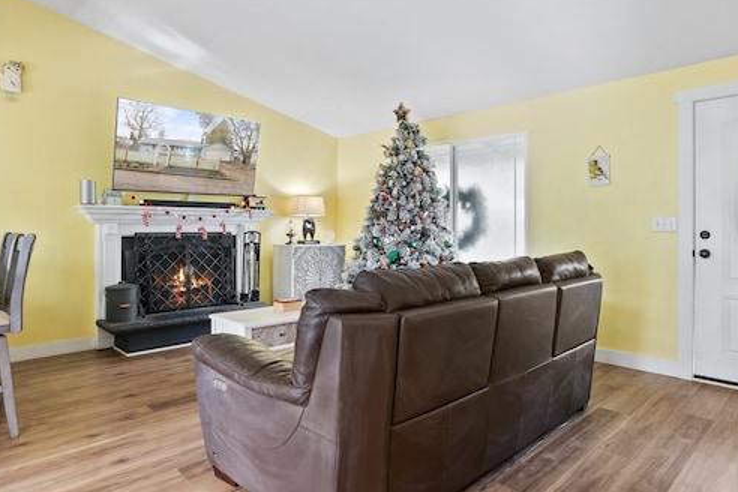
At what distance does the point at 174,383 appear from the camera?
3419mm

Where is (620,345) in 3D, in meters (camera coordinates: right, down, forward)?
(2.07, 0.82, 3.92)

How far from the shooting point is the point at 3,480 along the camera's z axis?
2128 millimetres

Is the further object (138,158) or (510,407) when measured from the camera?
(138,158)

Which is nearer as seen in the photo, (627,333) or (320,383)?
(320,383)

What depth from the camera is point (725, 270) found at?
3408mm

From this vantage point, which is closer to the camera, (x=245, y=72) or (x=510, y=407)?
(x=510, y=407)

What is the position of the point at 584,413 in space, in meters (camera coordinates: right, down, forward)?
(1.32, 1.02, 2.91)

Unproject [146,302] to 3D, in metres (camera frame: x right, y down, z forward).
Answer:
(-2.15, 0.54, 4.58)

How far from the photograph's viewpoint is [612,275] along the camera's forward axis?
3.92 meters

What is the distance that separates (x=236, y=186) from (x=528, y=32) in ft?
11.0

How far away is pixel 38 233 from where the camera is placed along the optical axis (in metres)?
4.08

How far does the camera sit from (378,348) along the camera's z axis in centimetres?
152

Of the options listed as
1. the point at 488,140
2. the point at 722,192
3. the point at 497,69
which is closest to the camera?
the point at 722,192

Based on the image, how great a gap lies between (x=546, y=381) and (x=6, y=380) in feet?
9.22

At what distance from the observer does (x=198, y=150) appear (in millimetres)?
4897

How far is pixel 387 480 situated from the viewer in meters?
1.62

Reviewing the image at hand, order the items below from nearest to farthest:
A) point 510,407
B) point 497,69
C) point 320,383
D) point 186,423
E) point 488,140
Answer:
1. point 320,383
2. point 510,407
3. point 186,423
4. point 497,69
5. point 488,140

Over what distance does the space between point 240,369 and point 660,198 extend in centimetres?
340

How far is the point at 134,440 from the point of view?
252cm

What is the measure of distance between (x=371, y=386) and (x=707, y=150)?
334cm

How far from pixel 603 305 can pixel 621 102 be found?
1.67 metres

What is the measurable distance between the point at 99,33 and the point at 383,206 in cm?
305
